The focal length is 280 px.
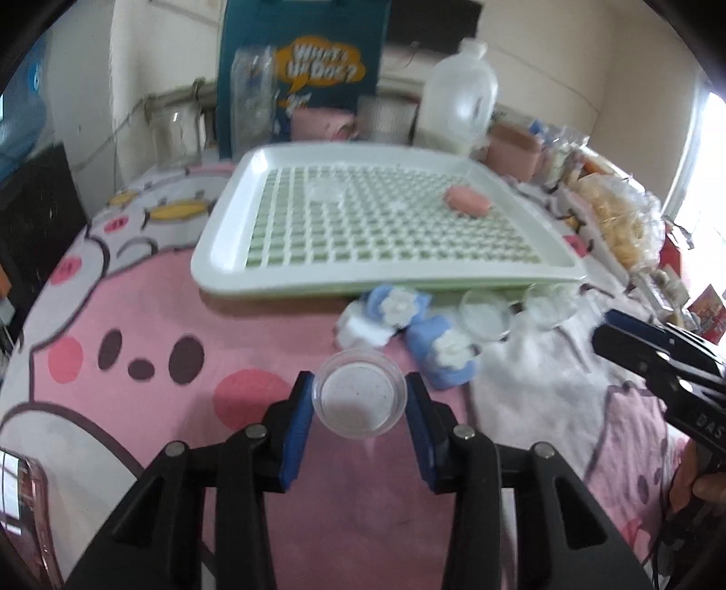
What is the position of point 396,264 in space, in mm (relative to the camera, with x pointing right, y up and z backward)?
(20, 24, -154)

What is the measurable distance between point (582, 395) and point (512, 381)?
0.203 feet

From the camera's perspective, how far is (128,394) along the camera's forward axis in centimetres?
11.3

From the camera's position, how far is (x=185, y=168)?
311mm

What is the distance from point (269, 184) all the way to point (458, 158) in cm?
25.8

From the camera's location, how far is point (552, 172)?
0.383 m

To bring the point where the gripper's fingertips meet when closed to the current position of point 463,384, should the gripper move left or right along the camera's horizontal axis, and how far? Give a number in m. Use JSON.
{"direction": "right", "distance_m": 0.059}

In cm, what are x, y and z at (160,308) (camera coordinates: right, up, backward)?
(-13.4, -0.2, -15.2)

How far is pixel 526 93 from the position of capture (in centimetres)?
116.6

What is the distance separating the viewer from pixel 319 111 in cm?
35.0

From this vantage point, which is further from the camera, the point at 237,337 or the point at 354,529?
the point at 237,337

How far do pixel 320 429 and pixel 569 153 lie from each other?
60.8 cm

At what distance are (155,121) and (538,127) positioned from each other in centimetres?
65.2

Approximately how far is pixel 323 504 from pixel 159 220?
27.6 cm

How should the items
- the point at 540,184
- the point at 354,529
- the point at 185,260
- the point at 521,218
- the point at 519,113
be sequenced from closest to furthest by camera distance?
1. the point at 354,529
2. the point at 185,260
3. the point at 521,218
4. the point at 540,184
5. the point at 519,113

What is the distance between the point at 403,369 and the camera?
15.0 centimetres

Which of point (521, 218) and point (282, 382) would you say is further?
point (521, 218)

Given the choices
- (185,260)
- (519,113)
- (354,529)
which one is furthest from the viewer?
(519,113)

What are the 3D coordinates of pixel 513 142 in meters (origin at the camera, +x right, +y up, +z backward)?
(0.243, 0.261, -0.337)

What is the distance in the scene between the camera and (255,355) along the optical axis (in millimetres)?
145

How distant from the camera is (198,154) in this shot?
33.5 cm

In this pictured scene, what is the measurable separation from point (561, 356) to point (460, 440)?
6.03 inches

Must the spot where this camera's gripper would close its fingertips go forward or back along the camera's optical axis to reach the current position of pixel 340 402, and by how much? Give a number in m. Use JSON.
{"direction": "back", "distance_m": 0.029}

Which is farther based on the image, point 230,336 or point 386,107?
point 386,107

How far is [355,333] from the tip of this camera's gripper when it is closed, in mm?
23

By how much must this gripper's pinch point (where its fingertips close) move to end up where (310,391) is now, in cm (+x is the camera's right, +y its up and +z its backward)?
(-1.9, 0.1, 2.6)

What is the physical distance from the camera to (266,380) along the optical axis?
13.7 cm
